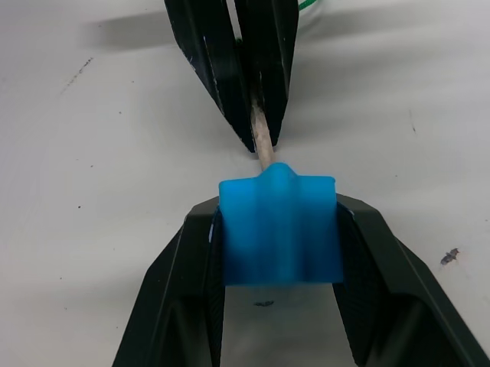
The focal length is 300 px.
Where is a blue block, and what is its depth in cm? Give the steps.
Pixel: (279, 230)
Opposite edges: (276, 163), (283, 283)
Apparent size = sqrt((283 - 276)**2 + (283 - 163)**2) = 120 px
Actual size ~ 3.0 cm
Distance from the camera = focal length * actual size / apparent size = 300 * 3.0 / 120 = 7.5 cm
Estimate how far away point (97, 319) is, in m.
0.091
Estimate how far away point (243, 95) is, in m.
0.085
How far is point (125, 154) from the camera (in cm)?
10.9
